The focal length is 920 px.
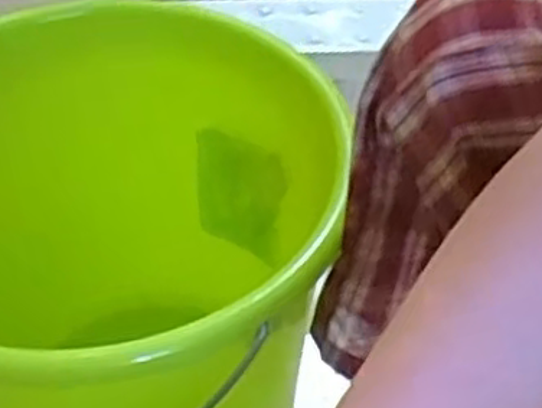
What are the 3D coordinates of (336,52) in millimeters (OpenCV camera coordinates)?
(82, -184, 1145)

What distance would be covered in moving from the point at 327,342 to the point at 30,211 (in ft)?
1.002

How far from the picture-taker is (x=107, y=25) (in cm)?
66.9

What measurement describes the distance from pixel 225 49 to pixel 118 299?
284mm

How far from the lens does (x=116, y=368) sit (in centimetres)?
47.7

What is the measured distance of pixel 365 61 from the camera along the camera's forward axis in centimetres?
114.8

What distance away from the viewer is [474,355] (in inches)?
12.78

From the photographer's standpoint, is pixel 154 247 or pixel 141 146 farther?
pixel 154 247

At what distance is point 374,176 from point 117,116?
0.931ft

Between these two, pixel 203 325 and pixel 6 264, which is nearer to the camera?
pixel 203 325

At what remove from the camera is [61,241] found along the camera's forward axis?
0.799m

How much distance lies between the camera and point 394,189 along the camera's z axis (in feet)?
1.701

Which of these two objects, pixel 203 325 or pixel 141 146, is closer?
pixel 203 325

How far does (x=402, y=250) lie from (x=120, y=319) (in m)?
0.393

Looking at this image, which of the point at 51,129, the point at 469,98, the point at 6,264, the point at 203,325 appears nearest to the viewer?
the point at 469,98

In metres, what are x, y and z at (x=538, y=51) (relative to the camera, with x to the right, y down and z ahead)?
(0.119, -0.068, 0.407)

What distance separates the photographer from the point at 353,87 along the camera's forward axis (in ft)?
3.815

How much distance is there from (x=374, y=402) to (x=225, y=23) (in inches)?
15.57

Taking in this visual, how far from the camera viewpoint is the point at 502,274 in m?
0.320

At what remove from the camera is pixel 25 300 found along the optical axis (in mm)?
823

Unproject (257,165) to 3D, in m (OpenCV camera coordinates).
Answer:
(-0.010, -0.030, 0.730)

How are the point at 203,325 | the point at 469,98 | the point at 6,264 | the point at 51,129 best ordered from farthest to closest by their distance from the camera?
the point at 6,264 > the point at 51,129 > the point at 203,325 > the point at 469,98

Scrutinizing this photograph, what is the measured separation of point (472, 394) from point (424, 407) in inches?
0.73
